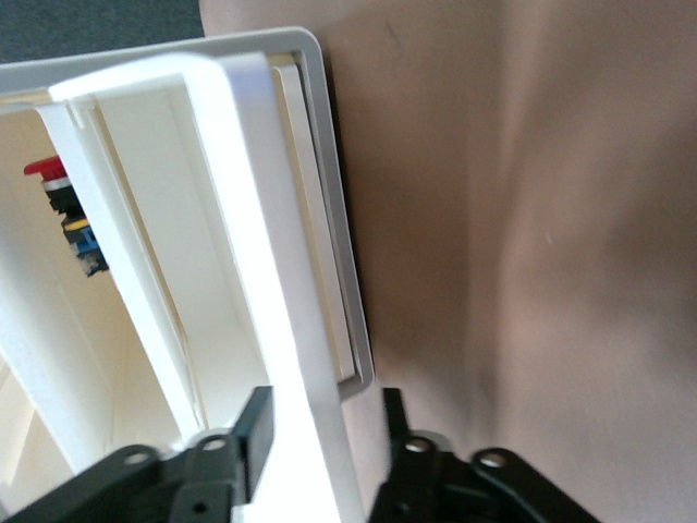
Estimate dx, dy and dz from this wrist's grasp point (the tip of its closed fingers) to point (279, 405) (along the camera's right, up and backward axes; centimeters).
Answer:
(-1.9, 0.6, -0.5)

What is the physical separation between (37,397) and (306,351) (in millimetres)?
203

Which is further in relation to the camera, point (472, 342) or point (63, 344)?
point (63, 344)

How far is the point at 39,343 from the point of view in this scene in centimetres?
26.2

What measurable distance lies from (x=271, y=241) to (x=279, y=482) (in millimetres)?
124

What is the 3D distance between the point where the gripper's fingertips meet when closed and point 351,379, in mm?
205

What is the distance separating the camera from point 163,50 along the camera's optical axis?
222mm

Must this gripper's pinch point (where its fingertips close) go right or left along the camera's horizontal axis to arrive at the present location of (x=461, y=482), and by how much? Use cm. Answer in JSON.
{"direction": "right", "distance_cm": 3.9}

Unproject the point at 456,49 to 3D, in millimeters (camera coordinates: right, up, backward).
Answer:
(41, 84, -163)

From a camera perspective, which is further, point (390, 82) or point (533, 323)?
point (390, 82)

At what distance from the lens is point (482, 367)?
0.213 meters

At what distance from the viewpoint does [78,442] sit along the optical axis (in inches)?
10.73

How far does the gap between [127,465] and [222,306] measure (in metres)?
0.401

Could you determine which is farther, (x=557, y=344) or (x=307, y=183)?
(x=307, y=183)

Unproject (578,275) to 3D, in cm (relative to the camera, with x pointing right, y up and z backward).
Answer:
(7.7, -0.3, -14.3)

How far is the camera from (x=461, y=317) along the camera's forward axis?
0.713 feet

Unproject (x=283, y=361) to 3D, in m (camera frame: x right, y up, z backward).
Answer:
(-0.025, -0.035, -0.156)

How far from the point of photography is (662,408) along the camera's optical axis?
12.9cm

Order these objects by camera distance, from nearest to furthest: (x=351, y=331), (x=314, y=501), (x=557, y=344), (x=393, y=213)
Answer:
(x=557, y=344), (x=314, y=501), (x=393, y=213), (x=351, y=331)

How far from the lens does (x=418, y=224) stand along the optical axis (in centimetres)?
22.9

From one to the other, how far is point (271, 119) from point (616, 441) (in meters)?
0.161

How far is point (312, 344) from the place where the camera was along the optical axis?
0.511 ft

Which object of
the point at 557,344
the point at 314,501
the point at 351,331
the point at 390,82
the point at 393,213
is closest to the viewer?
the point at 557,344

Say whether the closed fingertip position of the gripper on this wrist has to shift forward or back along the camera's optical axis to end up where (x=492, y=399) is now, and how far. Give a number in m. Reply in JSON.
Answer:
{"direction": "forward", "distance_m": 0.049}

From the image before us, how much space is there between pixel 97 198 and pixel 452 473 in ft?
0.752

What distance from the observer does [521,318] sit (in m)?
0.175

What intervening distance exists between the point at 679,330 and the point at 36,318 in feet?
1.089
